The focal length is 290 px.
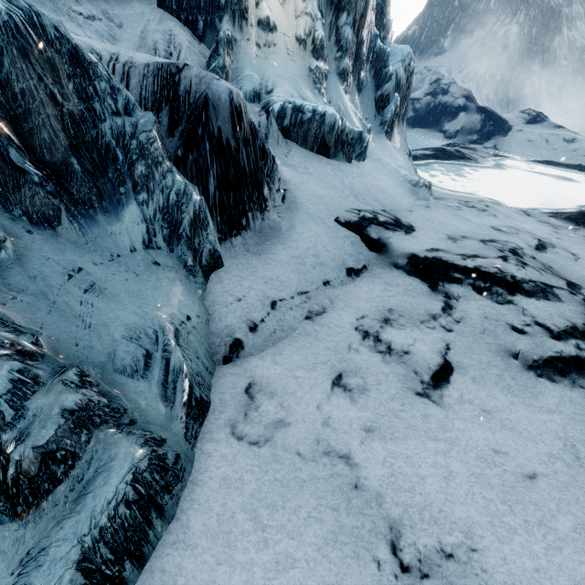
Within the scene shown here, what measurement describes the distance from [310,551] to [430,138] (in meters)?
43.6

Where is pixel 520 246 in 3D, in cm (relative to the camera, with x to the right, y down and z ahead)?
(676, -137, 867)

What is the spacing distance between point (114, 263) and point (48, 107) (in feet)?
6.26

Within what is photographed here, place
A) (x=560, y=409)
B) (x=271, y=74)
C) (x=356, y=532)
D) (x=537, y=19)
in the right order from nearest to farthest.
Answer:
(x=356, y=532), (x=560, y=409), (x=271, y=74), (x=537, y=19)

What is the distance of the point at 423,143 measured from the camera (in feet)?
191

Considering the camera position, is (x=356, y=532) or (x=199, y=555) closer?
(x=199, y=555)

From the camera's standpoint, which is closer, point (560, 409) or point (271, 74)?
point (560, 409)

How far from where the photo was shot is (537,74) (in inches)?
2579

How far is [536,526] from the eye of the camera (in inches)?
120

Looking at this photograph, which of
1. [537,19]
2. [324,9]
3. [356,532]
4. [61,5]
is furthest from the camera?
[537,19]

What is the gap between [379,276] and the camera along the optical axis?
6645mm

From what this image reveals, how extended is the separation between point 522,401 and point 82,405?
5.47m

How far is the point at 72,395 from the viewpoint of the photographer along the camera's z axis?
7.85ft

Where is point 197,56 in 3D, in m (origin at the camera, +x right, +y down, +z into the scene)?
(-3.08, -7.69, 9.52)

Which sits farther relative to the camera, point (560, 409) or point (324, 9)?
point (324, 9)

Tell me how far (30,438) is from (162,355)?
134 cm

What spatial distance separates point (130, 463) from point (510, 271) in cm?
779

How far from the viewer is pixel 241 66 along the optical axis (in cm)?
1037

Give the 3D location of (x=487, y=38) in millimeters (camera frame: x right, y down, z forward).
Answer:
(44076, -57289, 66062)

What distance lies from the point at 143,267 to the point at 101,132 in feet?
6.15

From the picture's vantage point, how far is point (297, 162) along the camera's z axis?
941 cm

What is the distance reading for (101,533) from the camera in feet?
7.22

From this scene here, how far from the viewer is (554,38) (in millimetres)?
65062
